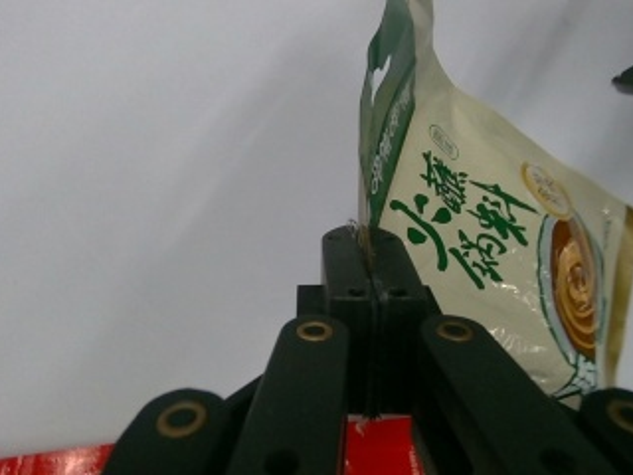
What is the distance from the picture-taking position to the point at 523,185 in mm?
172

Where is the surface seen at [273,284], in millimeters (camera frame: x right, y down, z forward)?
(-19, 21, 191)

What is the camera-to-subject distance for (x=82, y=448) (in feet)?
0.535

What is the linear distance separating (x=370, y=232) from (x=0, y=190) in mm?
189

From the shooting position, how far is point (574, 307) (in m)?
0.154

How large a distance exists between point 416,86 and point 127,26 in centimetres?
18.3

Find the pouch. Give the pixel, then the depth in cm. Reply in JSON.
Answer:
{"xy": [487, 228], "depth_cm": 15.7}

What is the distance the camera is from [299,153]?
0.706 feet

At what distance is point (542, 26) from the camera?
249mm

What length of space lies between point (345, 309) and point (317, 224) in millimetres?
119

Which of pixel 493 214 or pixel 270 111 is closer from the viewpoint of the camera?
pixel 493 214

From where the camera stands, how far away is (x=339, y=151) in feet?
0.709

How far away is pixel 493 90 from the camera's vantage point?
0.758 ft

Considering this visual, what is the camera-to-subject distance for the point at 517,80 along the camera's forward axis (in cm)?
23.4

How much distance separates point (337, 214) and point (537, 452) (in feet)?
0.522

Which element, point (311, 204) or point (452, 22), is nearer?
point (311, 204)

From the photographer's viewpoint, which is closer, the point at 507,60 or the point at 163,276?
the point at 163,276

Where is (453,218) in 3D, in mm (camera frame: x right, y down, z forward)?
(49, -7, 152)
